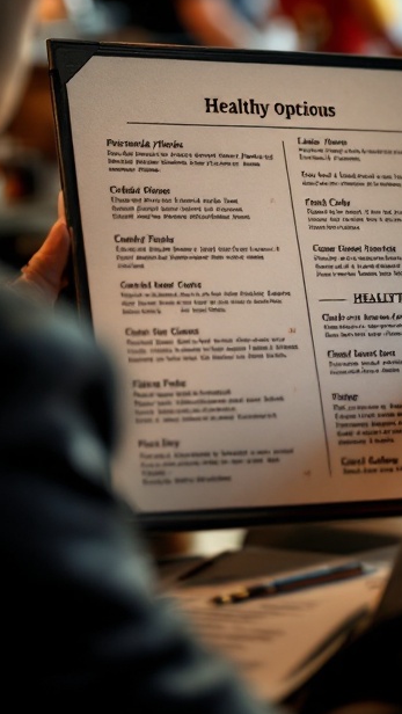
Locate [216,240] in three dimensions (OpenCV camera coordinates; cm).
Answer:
(1, -9, 96)

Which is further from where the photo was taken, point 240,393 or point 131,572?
point 240,393

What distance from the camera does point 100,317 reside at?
0.92 meters

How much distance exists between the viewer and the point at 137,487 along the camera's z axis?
2.95ft

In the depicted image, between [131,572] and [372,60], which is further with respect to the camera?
[372,60]

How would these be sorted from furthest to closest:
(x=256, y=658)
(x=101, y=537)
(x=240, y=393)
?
1. (x=240, y=393)
2. (x=256, y=658)
3. (x=101, y=537)

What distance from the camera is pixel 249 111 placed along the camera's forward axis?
101 cm

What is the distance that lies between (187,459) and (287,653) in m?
0.19

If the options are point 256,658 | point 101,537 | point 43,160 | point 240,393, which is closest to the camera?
point 101,537

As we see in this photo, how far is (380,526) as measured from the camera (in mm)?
1038

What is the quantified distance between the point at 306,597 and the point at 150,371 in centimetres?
20

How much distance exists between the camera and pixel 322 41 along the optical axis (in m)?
4.21

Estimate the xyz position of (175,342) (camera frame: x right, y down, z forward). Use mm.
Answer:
(-19, -11, 929)

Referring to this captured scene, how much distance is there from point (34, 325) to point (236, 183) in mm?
502

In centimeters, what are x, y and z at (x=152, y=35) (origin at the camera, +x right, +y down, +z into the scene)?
(-21, -139, 536)

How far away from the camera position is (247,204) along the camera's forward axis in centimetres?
98

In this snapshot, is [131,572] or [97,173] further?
[97,173]

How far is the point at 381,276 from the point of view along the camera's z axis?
3.26ft

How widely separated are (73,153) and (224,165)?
0.40ft

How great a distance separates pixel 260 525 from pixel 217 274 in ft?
0.64

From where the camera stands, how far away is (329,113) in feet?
3.38

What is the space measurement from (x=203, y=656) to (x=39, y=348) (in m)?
0.15

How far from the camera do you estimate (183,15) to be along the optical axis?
4947mm
